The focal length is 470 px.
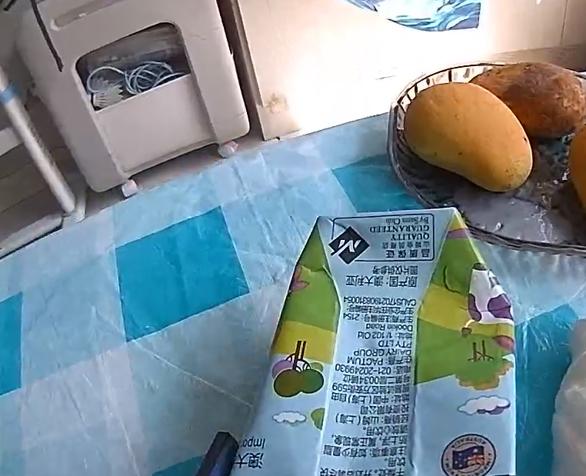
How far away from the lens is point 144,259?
214 mm

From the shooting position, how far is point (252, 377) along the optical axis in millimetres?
163

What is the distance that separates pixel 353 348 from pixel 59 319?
0.152m

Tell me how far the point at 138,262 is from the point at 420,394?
6.10 inches

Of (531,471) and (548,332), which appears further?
(548,332)

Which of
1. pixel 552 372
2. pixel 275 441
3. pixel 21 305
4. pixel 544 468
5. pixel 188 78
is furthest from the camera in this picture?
pixel 188 78

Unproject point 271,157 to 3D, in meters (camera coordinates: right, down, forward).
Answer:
(-0.012, -0.043, 0.249)

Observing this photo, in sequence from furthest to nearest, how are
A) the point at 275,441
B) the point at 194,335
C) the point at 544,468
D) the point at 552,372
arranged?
1. the point at 194,335
2. the point at 552,372
3. the point at 544,468
4. the point at 275,441

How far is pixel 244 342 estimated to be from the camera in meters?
0.174

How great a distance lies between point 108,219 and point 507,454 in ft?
0.722

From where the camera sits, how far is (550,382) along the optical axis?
14.1cm

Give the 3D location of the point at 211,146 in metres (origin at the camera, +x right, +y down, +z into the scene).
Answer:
(-0.180, -0.203, 1.020)

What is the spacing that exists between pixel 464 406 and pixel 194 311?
124 mm

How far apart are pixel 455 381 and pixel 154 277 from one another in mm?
147

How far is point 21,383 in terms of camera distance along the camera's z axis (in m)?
0.179

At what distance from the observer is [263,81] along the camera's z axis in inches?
36.35

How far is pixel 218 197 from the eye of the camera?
234mm

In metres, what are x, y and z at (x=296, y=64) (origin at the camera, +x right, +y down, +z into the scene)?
(0.001, -0.351, 0.914)

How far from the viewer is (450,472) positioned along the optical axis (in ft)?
0.263

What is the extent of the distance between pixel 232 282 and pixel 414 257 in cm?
9.1

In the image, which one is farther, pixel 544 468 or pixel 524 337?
pixel 524 337

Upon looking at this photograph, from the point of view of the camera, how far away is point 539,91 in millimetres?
208

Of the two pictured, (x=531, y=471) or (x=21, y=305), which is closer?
(x=531, y=471)
